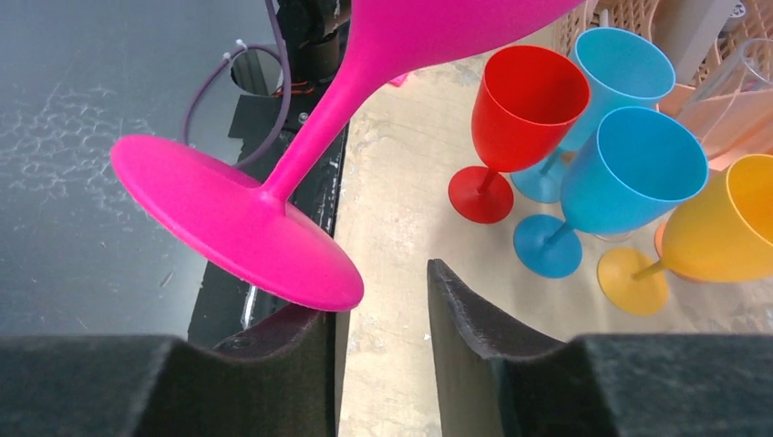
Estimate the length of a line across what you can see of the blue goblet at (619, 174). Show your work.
Real size: about 18.2 cm
Edge pixels: (513, 242), (688, 131)
Size in the image = sqrt((688 - 513)^2 + (242 - 131)^2) = 207 px
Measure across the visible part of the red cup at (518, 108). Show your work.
Real size: about 18.0 cm
Edge pixels: (451, 202), (559, 53)
Size in the image = sqrt((559 - 451)^2 + (202 - 53)^2) = 184 px
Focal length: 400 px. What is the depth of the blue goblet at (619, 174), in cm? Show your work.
Distance = focal length * real size / size in the image = 400 * 18.2 / 207 = 35.2 cm
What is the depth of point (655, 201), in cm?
26.0
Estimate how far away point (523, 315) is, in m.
0.386
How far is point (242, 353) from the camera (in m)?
0.068
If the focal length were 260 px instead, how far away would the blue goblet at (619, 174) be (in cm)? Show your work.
Distance = focal length * real size / size in the image = 260 * 18.2 / 207 = 22.9 cm
